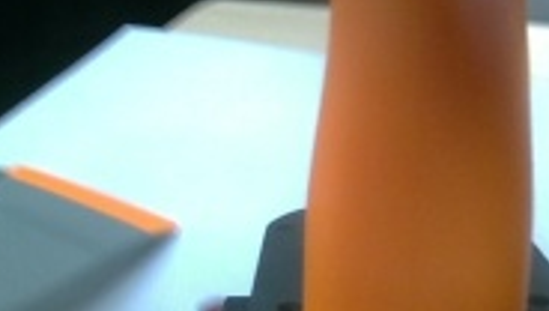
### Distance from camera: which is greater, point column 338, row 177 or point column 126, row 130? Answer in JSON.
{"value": "point column 126, row 130"}

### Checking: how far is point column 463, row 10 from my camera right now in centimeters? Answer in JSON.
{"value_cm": 6.3}

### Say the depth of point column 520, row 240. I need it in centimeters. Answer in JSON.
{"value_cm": 6.8}

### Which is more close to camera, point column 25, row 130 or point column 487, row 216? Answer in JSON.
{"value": "point column 487, row 216"}

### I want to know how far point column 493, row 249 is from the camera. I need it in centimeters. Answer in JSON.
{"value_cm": 6.6}

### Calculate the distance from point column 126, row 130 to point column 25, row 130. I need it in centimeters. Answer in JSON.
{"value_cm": 10.6}

